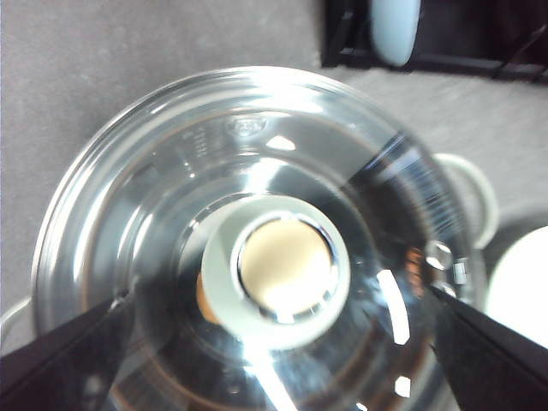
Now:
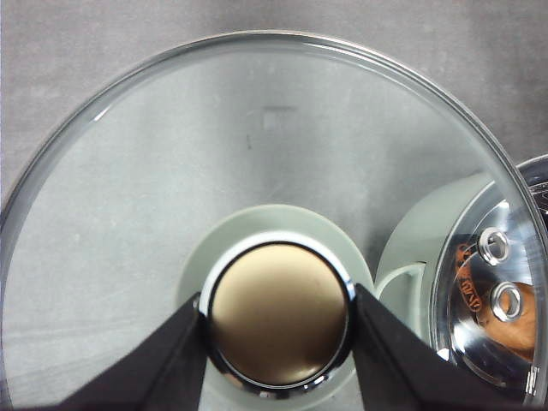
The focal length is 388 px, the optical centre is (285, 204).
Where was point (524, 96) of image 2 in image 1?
[223, 44]
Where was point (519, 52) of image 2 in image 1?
[203, 0]
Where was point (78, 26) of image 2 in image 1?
out of view
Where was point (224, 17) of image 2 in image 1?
out of view
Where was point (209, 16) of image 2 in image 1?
out of view
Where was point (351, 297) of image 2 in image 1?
on the gripper
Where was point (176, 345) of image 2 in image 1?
on the gripper
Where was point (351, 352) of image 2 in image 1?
on the gripper
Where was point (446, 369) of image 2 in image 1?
on the gripper
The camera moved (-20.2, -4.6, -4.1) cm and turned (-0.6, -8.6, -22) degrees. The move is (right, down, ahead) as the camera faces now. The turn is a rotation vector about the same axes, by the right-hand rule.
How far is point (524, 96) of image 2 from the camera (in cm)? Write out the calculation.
In image 1: (223, 44)
Lens distortion: small
With the camera's turn undone = (223, 44) rotated by (0.6, 8.6, 22) degrees = (345, 39)
Disparity in x = 345 - 524 = -179 px
Pixels from centre = 345 - 285 = 60 px
Depth = (focal length * move right - pixels from centre * move ahead) / disparity = (388 * (-20.2) - 60 * (-4.1)) / (-179) = (-7837.6 - (-246)) / (-179) = -7591.6 / (-179) = 42.4 cm
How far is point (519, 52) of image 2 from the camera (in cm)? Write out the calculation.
In image 1: (203, 0)
Lens distortion: small
With the camera's turn undone = (203, 0) rotated by (0.6, 8.6, 22) degrees = (343, -9)
Disparity in x = 343 - 519 = -176 px
Pixels from centre = 343 - 285 = 58 px
Depth = (focal length * move right - pixels from centre * move ahead) / disparity = (388 * (-20.2) - 58 * (-4.1)) / (-176) = (-7837.6 - (-237.8)) / (-176) = -7599.8 / (-176) = 43.2 cm
